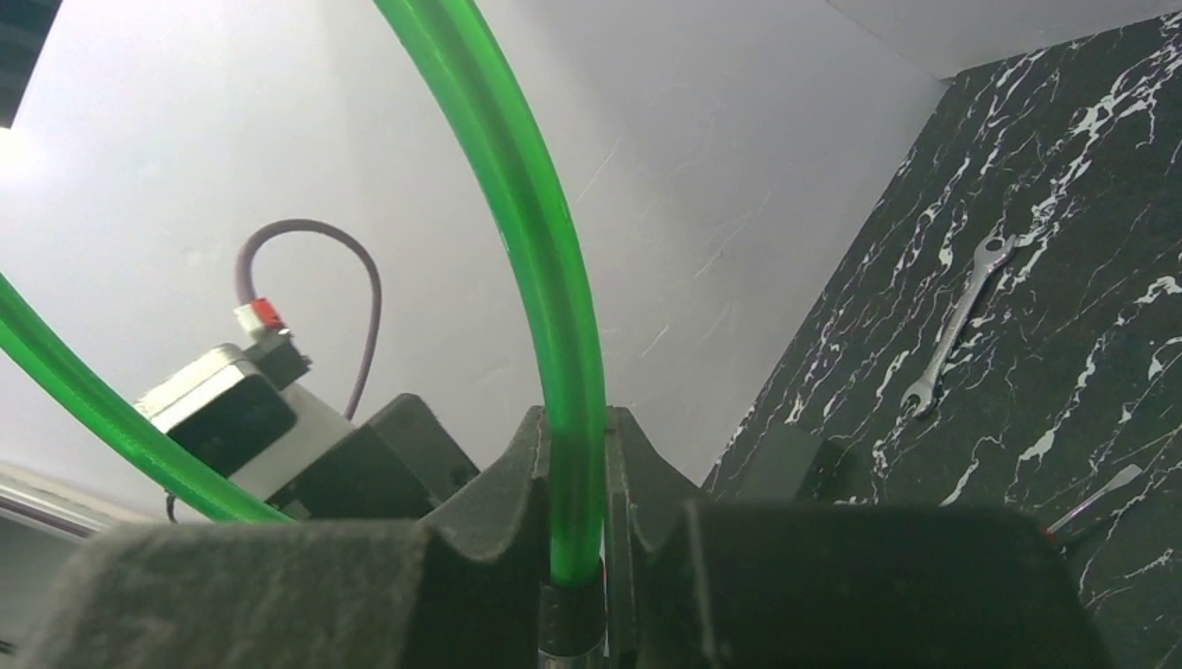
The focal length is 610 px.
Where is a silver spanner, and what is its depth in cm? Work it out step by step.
Position in the image: (995, 250)
Edge pixels: (917, 398), (1000, 238)
Size in pixels = sqrt((1000 - 917)^2 + (398 - 238)^2) = 180 px
Actual size ≈ 16.3 cm
Depth = focal length * actual size / size in pixels = 610 * 16.3 / 180 = 55.2 cm
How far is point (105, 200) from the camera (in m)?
0.717
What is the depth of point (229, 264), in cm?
74.9
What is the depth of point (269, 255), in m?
0.752
